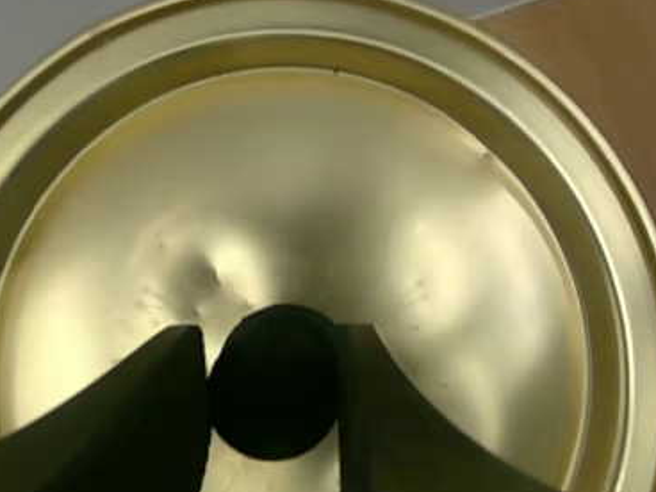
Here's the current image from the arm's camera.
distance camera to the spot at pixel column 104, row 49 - 15cm.
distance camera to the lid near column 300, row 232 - 16cm.
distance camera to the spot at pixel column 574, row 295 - 15cm.
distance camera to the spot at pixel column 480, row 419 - 15cm.
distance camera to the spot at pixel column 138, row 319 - 16cm.
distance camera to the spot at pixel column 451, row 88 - 15cm.
